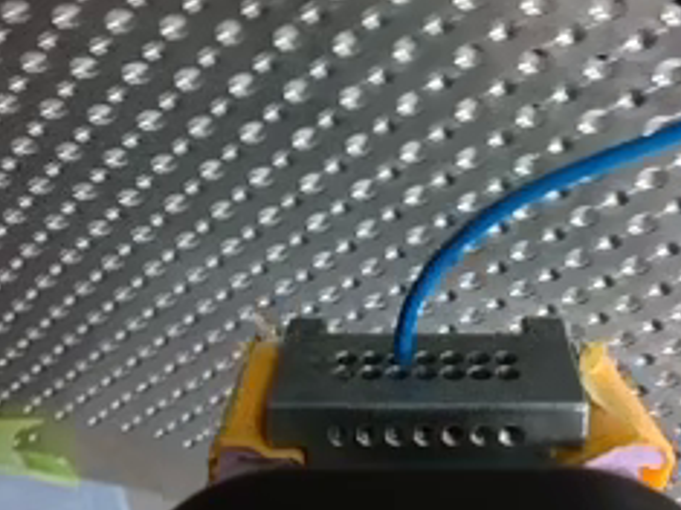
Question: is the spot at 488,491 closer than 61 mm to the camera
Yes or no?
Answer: No

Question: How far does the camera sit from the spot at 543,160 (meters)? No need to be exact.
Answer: 0.29 m

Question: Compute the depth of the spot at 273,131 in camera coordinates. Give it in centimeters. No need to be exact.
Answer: 31 cm

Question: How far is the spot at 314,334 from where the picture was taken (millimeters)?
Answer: 124 mm

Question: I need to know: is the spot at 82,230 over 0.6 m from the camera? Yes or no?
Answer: No

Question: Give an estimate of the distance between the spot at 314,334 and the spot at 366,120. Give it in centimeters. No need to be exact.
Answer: 18 cm

